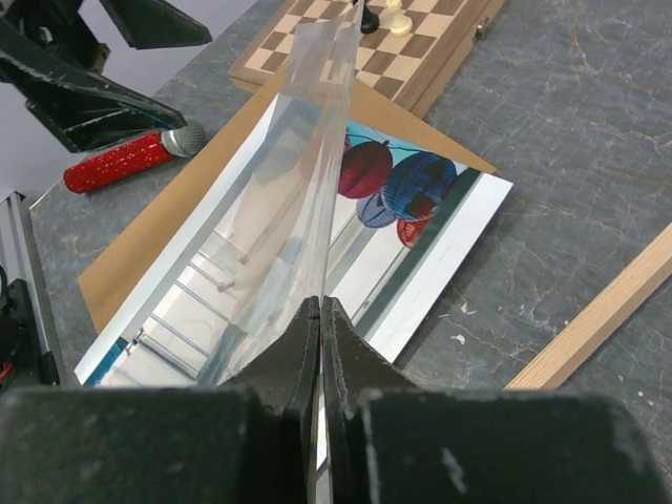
Tell me the distance between the camera and the spot at pixel column 644, row 390. (Unit: centimeters) Round it. Write numbers in words.
=> twenty-nine centimetres
Where along the depth axis is the spot at pixel column 450, row 286, counting from the camera, in centimeters? Round it. Write numbers in words.
=> thirty-seven centimetres
From the camera's viewpoint, is the spot at pixel column 396, row 344 closer in than the spot at pixel column 70, row 363? Yes or no?
=> yes
please estimate depth for the spot at pixel column 412, row 323
(Unit: centimeters) Round it. Write numbers in words.
=> thirty-six centimetres
Please compare the spot at pixel column 138, row 45 and the spot at pixel column 174, row 354 and say which is nearer to the camera.
=> the spot at pixel column 138, row 45
